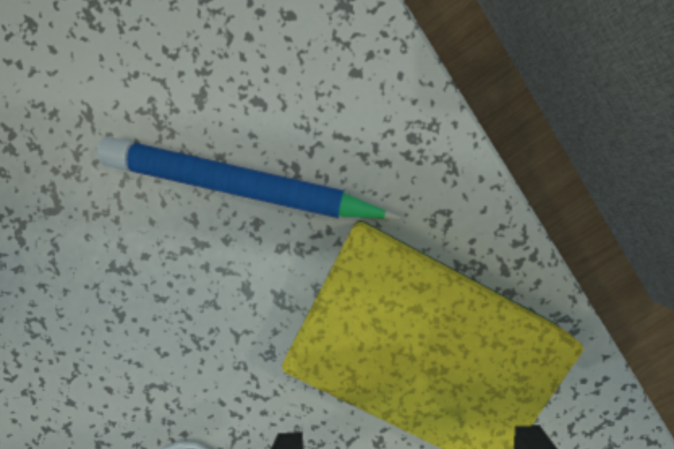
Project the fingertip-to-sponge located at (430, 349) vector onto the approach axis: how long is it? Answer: 1.1 in
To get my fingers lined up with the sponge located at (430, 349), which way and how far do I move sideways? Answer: right 0.4 in
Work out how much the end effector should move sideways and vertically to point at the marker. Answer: left 2.8 in / up 3.7 in
